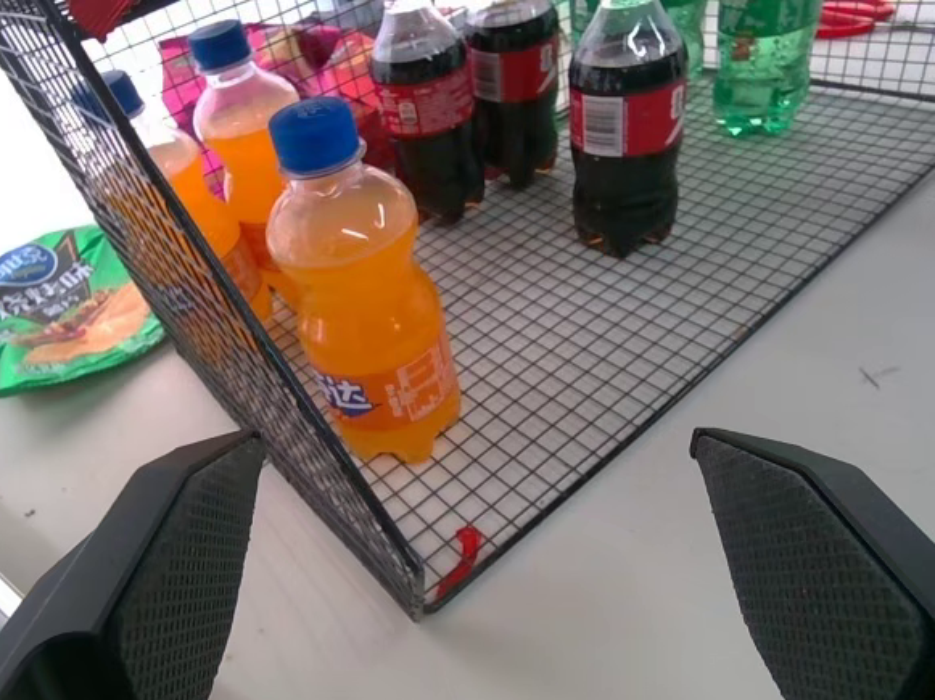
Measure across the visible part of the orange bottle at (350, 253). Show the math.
True span ≈ 16.0 cm
Opposite edges: (301, 102), (419, 461)
Apparent span = √((419 - 301)² + (461 - 102)²) = 378 px
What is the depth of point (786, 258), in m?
0.348
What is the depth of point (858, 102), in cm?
45.1
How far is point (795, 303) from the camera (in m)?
0.323
